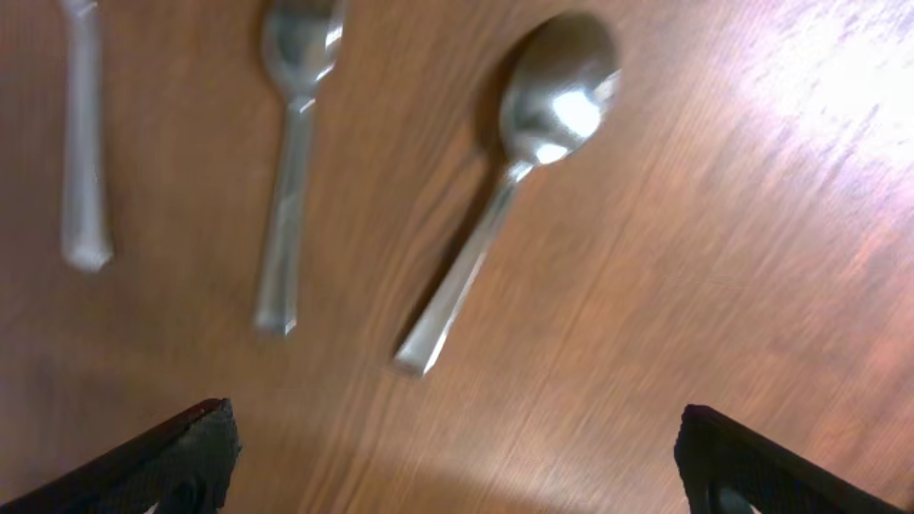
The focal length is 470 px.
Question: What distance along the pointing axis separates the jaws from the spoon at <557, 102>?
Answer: 130 mm

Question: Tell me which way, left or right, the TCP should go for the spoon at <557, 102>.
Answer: right

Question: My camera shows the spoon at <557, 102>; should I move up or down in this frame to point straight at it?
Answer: up

